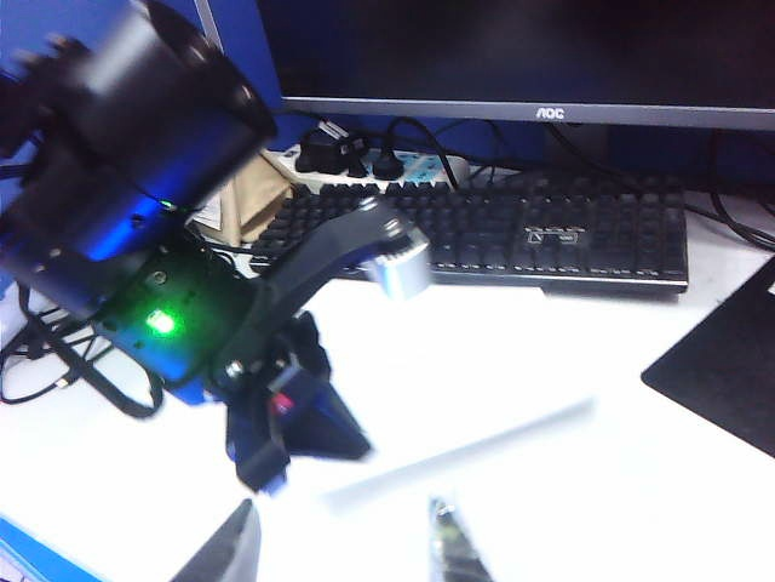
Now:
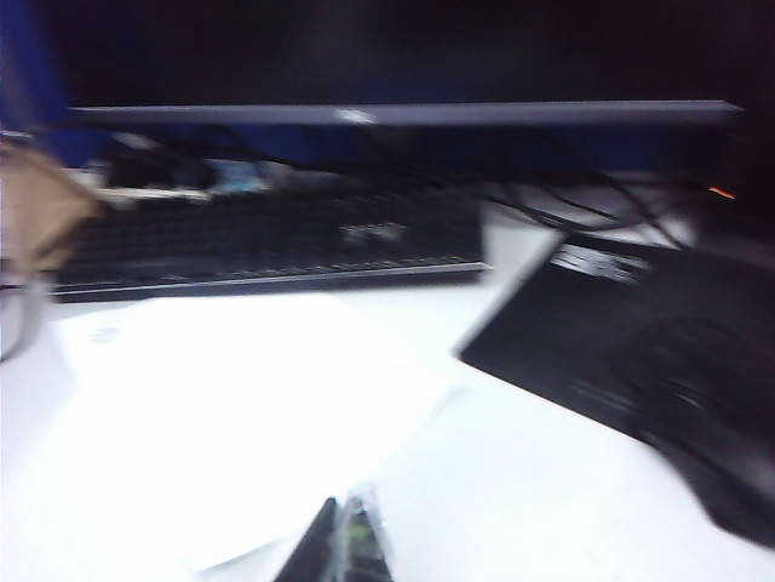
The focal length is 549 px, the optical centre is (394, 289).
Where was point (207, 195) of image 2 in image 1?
[396, 186]
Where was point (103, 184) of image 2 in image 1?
[302, 169]
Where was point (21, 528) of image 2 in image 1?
[218, 470]
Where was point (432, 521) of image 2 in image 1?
[607, 550]
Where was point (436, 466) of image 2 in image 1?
[613, 492]
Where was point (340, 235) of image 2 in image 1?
[524, 237]
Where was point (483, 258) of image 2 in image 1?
[681, 275]
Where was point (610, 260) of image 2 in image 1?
out of view
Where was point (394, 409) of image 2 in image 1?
[568, 423]
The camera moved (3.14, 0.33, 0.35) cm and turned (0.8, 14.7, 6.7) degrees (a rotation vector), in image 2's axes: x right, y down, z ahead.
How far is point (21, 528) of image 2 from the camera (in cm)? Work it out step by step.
In image 1: (218, 470)
Lens distortion: small
Corrected for the turn = (218, 470) rotated by (-0.8, -14.7, -6.7) degrees = (71, 532)
Disparity in x = 71 - 21 = 50 px
Pixels from centre = 71 - 394 = -323 px
Depth = (focal length × move right - pixels from centre × move ahead) / disparity = (549 × 3.14 - (-323) × 0.35) / 50 = (1723.86 - (-113.05)) / 50 = 1836.91 / 50 = 36.7 cm
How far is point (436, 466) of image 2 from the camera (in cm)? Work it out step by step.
In image 1: (613, 492)
Lens distortion: small
Corrected for the turn = (613, 492) rotated by (-0.8, -14.7, -6.7) degrees = (483, 469)
Disparity in x = 483 - 436 = 47 px
Pixels from centre = 483 - 394 = 89 px
Depth = (focal length × move right - pixels from centre × move ahead) / disparity = (549 × 3.14 - 89 × 0.35) / 47 = (1723.86 - 31.15) / 47 = 1692.71 / 47 = 36.0 cm
